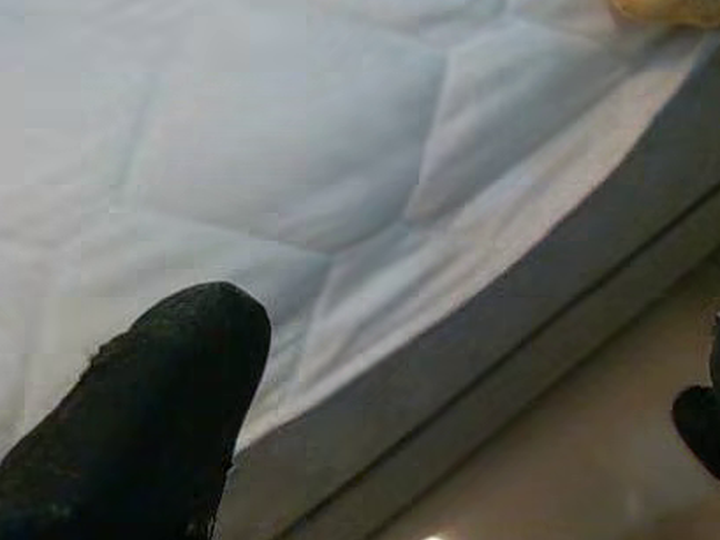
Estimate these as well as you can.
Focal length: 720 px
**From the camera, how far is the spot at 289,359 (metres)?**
Approximately 0.321 m

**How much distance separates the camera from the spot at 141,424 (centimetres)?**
Approximately 7.0 cm

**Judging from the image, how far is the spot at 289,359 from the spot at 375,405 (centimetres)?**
Approximately 10.9 cm

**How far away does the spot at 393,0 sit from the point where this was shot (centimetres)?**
Approximately 31.5 cm

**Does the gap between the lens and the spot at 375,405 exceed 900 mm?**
No

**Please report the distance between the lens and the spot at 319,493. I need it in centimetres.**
Approximately 49.2 cm

